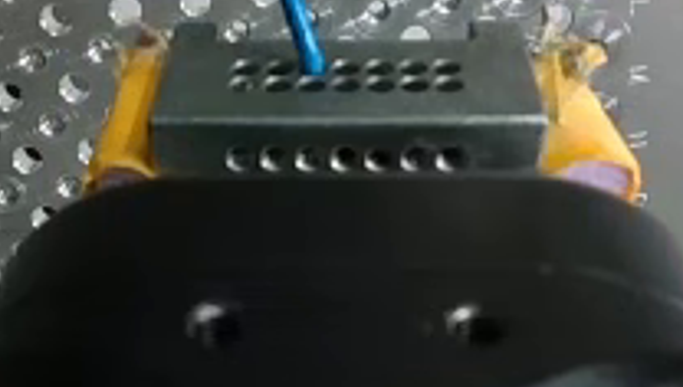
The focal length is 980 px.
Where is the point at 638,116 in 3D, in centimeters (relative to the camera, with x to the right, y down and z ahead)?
(8.7, -2.3, 29.4)

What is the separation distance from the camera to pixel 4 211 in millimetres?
300

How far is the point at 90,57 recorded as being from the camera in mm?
284

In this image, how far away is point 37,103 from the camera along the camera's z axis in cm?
28.9

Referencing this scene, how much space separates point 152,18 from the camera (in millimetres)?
281

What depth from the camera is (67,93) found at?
288 millimetres

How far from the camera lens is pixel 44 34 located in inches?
11.08

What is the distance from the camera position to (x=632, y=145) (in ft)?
0.98

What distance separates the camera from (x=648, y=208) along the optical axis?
1.003 ft

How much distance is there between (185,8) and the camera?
28.0cm
